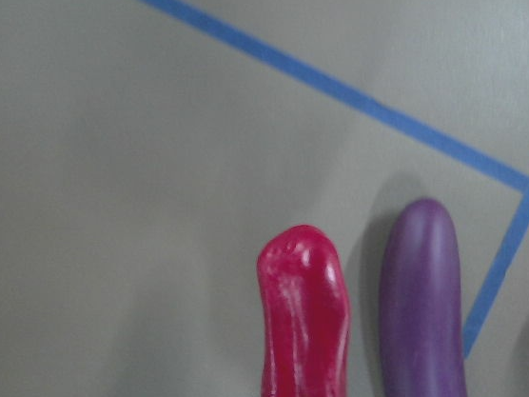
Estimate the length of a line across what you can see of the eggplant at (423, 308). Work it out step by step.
Physical size ~ 3.9 cm
Edge pixels: (379, 311), (459, 306)
Size in pixels = sqrt((459 - 379)**2 + (311 - 306)**2) = 80 px
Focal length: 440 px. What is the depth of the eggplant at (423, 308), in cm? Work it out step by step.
Distance = focal length * physical size / size in pixels = 440 * 3.9 / 80 = 21.4 cm
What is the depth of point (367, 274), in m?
0.24
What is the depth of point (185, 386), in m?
0.23
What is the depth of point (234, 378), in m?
0.23
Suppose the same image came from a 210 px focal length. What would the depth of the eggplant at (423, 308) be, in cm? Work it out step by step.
Distance = focal length * physical size / size in pixels = 210 * 3.9 / 80 = 10.2 cm
